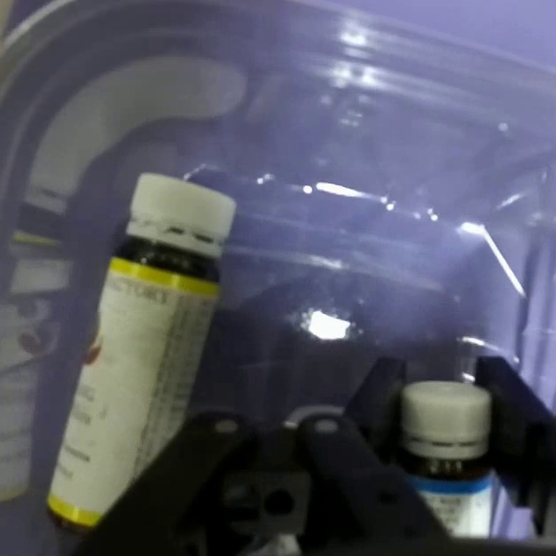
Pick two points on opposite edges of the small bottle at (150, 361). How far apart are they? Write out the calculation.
Real size ≈ 2.4 cm
Edges: (91, 345), (195, 373)
Size in the image = √((195 - 91)² + (373 - 345)²) = 108 px
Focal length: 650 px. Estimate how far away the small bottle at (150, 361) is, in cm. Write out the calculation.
Depth = focal length · real size / size in the image = 650 · 2.4 / 108 = 14.4 cm
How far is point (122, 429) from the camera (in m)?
0.145
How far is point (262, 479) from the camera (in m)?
0.109
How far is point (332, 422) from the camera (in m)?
0.124
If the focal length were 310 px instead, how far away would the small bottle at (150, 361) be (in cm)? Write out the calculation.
Depth = focal length · real size / size in the image = 310 · 2.4 / 108 = 6.9 cm
